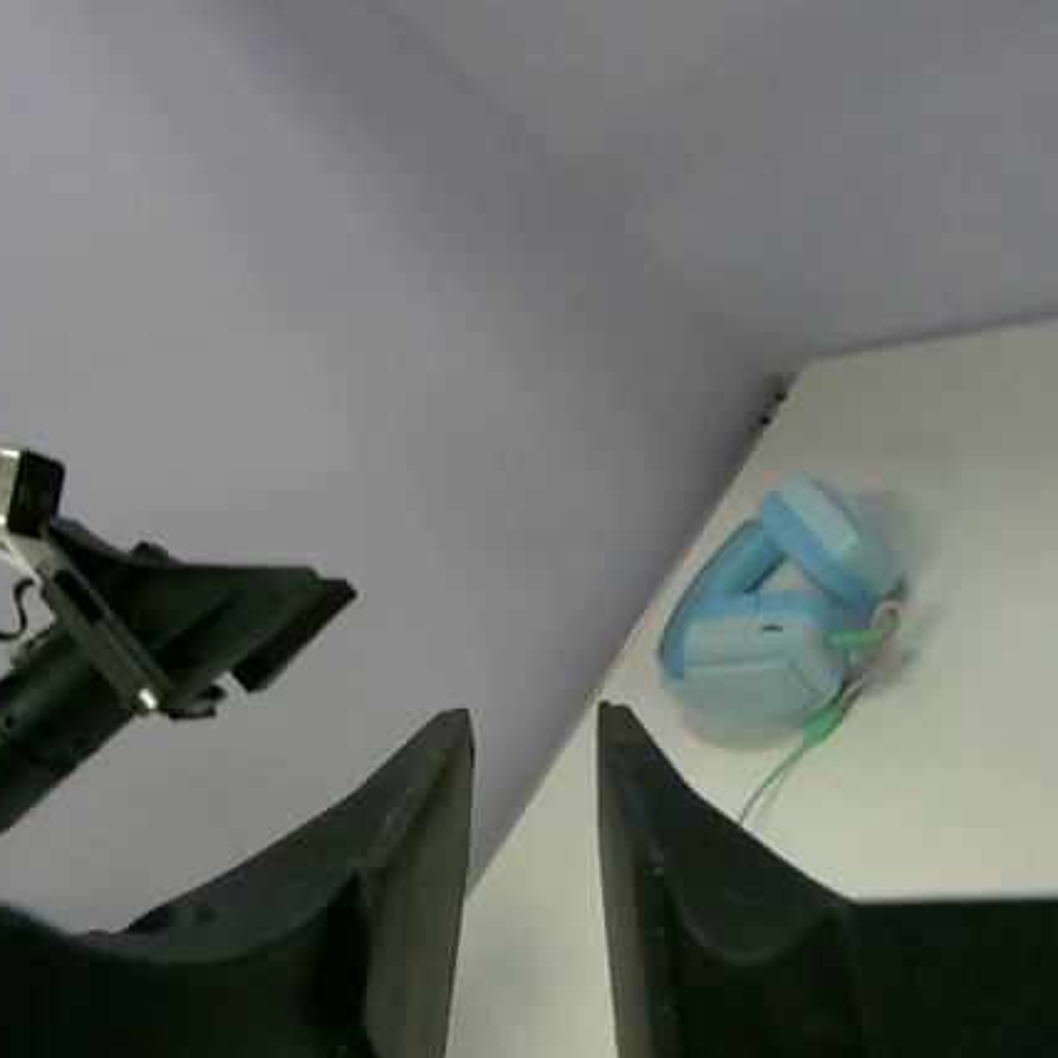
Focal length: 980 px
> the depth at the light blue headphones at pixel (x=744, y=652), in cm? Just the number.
61.2
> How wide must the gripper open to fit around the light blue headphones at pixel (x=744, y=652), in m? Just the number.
0.168
